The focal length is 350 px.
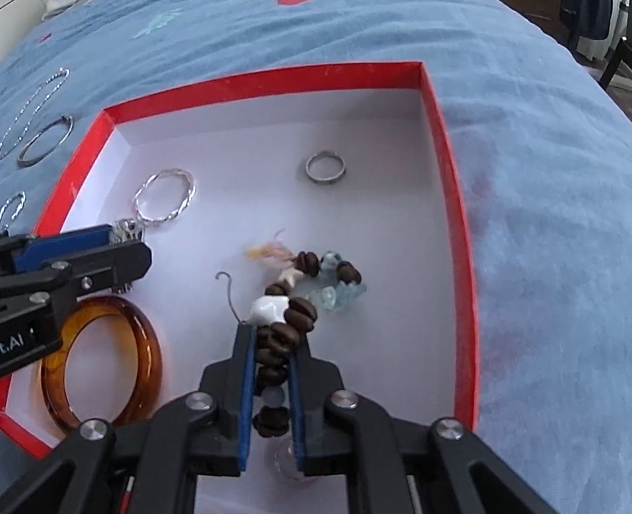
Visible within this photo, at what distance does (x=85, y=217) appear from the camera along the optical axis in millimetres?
173

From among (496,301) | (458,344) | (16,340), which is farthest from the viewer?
(496,301)

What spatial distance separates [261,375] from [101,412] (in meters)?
0.09

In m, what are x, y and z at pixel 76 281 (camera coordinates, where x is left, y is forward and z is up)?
(0.087, 0.105, -0.010)

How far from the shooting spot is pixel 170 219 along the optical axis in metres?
0.17

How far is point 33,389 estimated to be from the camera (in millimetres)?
125

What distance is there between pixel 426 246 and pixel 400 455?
0.328 feet

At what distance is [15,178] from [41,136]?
0.06 metres

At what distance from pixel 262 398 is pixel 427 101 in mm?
146

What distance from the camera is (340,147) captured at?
0.18 m

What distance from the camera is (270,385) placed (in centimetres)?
10.3

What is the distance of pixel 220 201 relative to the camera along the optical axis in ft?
0.57

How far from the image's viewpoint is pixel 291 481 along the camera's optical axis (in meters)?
0.11

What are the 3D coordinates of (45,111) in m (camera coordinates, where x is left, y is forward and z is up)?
(0.301, 0.274, 0.165)

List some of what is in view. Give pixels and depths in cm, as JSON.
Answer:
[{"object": "beads", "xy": [283, 343], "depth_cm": 10.4}]

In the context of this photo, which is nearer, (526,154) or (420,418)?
(420,418)

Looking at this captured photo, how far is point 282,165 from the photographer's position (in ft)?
0.59

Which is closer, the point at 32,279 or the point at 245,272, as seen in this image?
the point at 32,279
